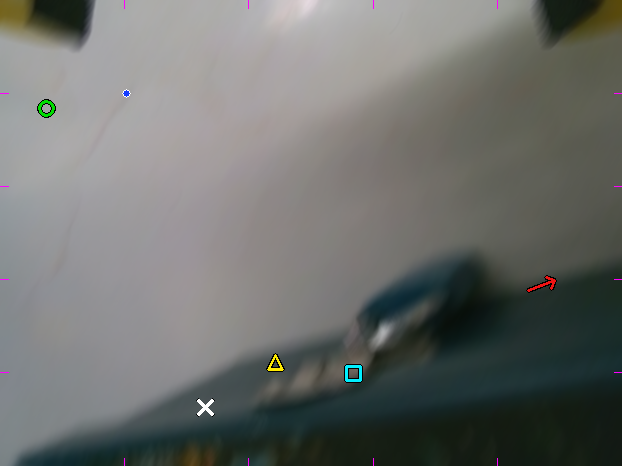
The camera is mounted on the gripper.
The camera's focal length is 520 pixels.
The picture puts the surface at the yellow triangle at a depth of 0.14 metres.
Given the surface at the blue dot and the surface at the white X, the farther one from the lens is the surface at the blue dot.
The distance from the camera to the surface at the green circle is 0.22 metres.
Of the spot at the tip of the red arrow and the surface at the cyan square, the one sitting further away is the spot at the tip of the red arrow.
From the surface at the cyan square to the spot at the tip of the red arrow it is 0.07 metres.
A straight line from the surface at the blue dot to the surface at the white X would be 0.14 metres long.
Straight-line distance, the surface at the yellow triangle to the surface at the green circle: 0.16 metres.
